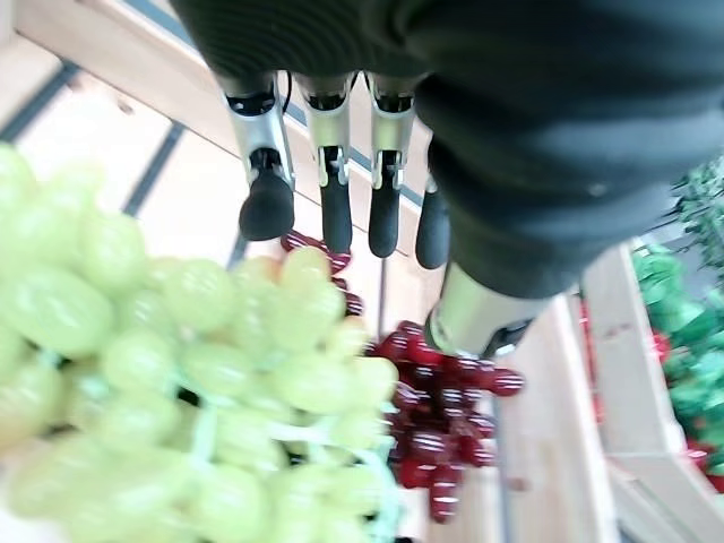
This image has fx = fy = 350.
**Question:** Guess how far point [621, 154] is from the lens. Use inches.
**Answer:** roughly 2 inches

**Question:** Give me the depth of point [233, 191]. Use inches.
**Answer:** roughly 11 inches

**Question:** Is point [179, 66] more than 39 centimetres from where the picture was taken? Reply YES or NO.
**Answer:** NO

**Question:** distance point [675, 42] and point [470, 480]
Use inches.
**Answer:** roughly 11 inches

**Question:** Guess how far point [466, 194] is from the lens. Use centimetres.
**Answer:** roughly 6 centimetres

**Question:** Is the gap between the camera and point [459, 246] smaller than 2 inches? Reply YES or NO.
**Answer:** NO

